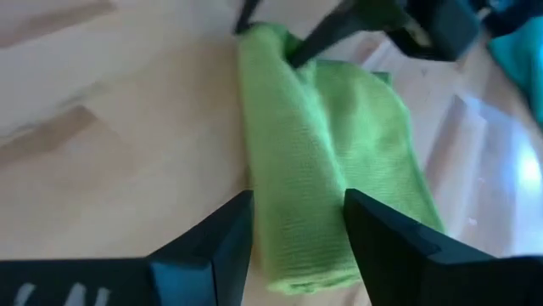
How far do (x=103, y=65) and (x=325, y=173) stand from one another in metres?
0.13

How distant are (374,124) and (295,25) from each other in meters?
0.11

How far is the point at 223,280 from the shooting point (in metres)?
0.07

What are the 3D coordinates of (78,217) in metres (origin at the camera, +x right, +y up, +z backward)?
(-0.080, -0.026, -0.112)

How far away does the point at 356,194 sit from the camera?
3.92 inches

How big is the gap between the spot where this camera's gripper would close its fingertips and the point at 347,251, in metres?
0.03

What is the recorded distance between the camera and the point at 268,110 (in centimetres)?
14.5

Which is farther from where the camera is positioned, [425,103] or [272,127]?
[425,103]

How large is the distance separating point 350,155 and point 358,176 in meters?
0.01

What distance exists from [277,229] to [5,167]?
0.371ft

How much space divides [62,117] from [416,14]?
19.8cm

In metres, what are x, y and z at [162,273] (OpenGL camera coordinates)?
(-0.015, -0.016, -0.036)

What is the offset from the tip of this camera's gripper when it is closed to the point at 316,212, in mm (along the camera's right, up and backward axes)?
(8, -6, -7)

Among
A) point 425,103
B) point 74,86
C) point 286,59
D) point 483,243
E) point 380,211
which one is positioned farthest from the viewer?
point 425,103

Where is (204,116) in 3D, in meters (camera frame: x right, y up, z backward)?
(-0.039, 0.021, -0.157)

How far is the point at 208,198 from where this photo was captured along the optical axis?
13.6 cm

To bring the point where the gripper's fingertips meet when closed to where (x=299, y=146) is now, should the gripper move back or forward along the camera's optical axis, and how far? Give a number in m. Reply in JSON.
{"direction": "forward", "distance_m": 0.022}

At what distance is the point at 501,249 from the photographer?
203mm

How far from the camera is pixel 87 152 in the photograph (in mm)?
124

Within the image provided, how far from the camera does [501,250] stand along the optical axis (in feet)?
0.66

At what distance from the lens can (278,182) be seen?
12.7 cm

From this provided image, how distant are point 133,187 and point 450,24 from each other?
0.20 m

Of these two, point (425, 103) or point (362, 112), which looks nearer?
point (362, 112)

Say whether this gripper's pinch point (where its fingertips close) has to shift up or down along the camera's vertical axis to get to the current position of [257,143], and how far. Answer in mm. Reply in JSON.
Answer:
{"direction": "up", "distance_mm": 24}

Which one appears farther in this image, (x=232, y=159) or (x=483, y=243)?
(x=483, y=243)

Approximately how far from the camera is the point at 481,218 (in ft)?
0.69

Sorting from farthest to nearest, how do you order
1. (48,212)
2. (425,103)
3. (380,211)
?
(425,103) → (48,212) → (380,211)
